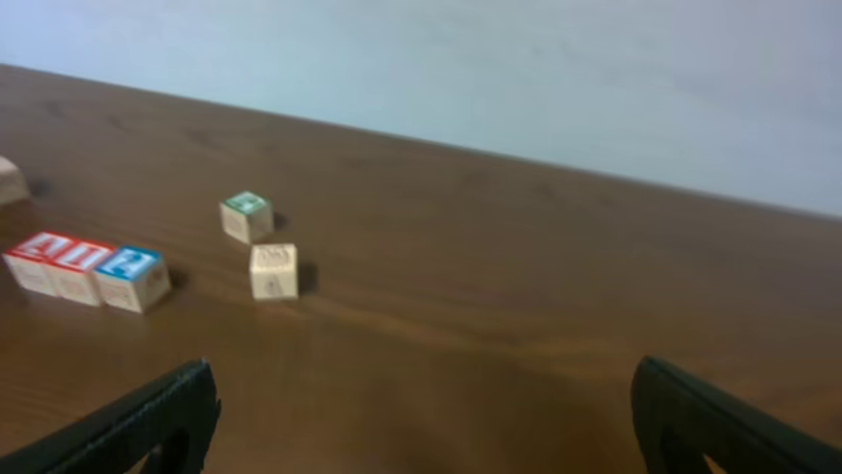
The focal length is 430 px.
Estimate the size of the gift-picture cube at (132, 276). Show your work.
True span ≈ 4.7 cm
Opposite edges: (122, 246), (143, 309)
Span in pixels = √((143 − 122)² + (309 − 246)²) = 66 px
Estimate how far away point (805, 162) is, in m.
0.546
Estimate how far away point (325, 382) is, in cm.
26.3
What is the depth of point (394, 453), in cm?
23.3
